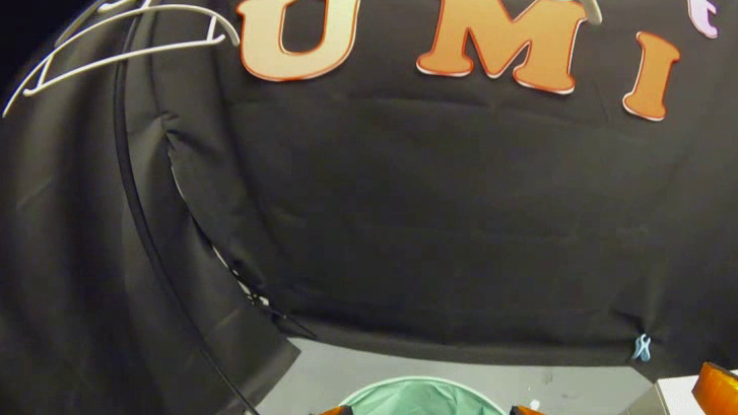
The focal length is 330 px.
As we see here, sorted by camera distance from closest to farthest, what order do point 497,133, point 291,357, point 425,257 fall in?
point 497,133
point 425,257
point 291,357

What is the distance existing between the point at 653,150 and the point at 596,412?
3.471 feet

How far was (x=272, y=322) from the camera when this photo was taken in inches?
45.67

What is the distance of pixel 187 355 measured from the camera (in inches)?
33.42

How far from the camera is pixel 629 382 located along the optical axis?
81.2cm

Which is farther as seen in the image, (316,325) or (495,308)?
(316,325)

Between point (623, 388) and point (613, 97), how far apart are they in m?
1.231

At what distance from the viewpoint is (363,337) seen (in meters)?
1.106

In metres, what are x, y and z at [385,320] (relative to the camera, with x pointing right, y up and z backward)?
(0.047, -0.434, -1.047)

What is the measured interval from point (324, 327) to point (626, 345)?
1.186 metres

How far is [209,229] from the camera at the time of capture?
3.134 feet

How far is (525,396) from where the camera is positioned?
0.871 m

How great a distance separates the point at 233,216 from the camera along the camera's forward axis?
96.6 cm

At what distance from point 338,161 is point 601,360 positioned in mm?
1244

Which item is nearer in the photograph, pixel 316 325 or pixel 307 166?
pixel 307 166

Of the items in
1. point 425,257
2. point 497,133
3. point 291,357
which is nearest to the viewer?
point 497,133

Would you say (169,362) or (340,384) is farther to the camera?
(340,384)

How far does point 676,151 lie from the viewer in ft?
1.740

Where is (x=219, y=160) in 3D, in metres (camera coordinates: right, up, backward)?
(-0.440, 0.173, -0.880)

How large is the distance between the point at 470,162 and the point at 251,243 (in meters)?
0.719

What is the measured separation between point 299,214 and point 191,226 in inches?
14.29

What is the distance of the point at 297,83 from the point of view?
740 millimetres

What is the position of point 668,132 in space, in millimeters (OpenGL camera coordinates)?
(685, 268, -520)
